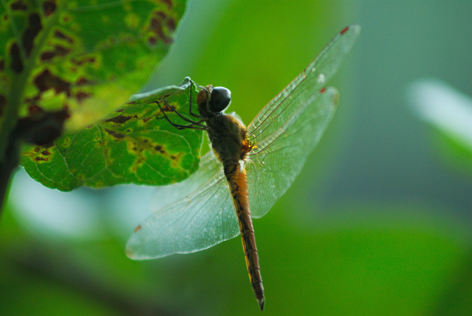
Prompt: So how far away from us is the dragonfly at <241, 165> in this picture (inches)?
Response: Roughly 4.3 inches from the viewpoint.

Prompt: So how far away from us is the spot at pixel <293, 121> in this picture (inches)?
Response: Roughly 4.4 inches from the viewpoint.

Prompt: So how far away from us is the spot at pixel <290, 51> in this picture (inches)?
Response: Roughly 5.0 inches from the viewpoint.

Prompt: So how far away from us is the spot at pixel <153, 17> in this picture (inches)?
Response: Roughly 2.4 inches from the viewpoint.

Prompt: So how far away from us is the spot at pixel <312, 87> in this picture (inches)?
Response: Roughly 4.4 inches from the viewpoint.

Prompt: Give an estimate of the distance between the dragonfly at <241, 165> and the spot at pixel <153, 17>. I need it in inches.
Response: Somewhere around 2.0 inches.

